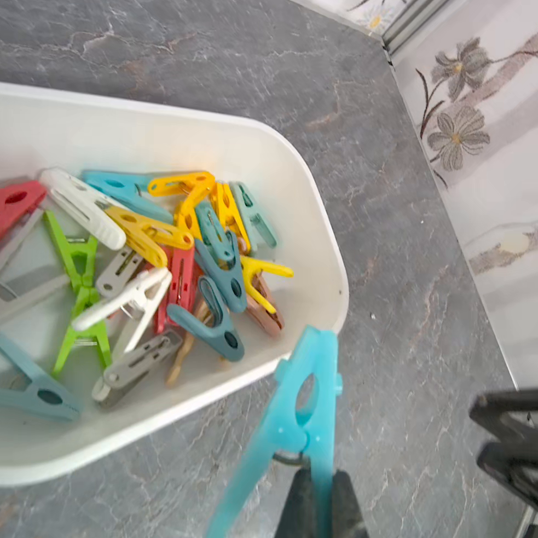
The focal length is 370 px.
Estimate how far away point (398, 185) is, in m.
0.52
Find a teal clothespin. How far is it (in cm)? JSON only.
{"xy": [218, 336], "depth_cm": 23.9}
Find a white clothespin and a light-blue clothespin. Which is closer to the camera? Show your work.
White clothespin: at (76, 196), depth ≈ 21.2 cm
Light-blue clothespin: at (46, 399), depth ≈ 18.9 cm
Compare the depths: 18.9 < 21.2
Answer: light-blue clothespin
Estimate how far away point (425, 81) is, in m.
0.68
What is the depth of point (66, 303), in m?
0.21
